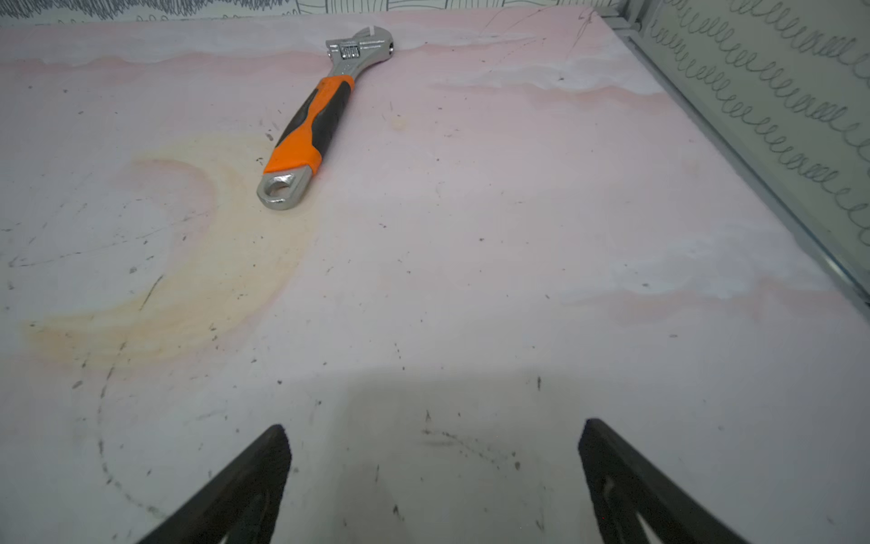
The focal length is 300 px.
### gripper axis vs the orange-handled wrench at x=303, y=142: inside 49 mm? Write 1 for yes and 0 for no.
0

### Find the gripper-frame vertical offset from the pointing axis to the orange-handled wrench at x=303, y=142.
68 mm up

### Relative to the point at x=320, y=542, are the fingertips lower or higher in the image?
higher

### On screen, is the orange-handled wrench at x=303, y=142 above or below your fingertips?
above

